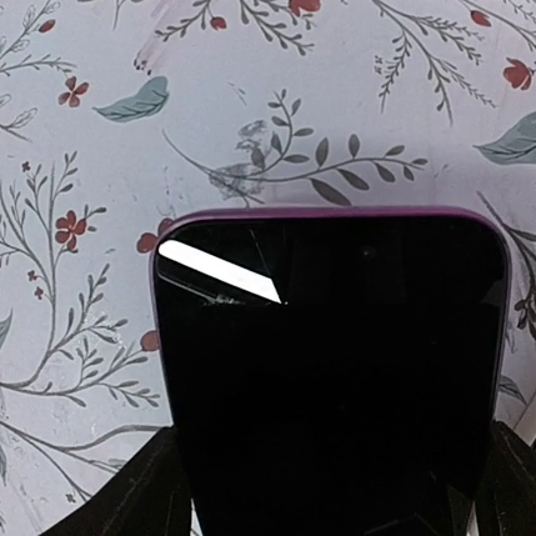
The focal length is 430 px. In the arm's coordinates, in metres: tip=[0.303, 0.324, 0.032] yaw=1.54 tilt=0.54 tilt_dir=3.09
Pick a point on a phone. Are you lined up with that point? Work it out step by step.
Phone: pixel (332, 339)
Spot straight below the gripper: (333, 444)
Gap right in the image ≈ 0.000 m
Gap up in the image ≈ 0.029 m
Image right, in the arm's axes = (cos(yaw), sin(yaw)) = (cos(1.54), sin(1.54)) = (0.031, 1.000)
Image up, in the arm's axes = (-sin(yaw), cos(yaw)) = (-1.000, 0.031)
Move = gap right · image right + gap up · image up = 0.000 · (0.031, 1.000) + 0.029 · (-1.000, 0.031) = (-0.029, 0.001) m
Goal = tip + move = (0.303, 0.324) + (-0.029, 0.001) = (0.274, 0.325) m
Distance to move = √((-0.029)² + 0.001²) = 0.029 m
Lined up (within 0.02 m)? 0.029 ≥ 0.02, so no
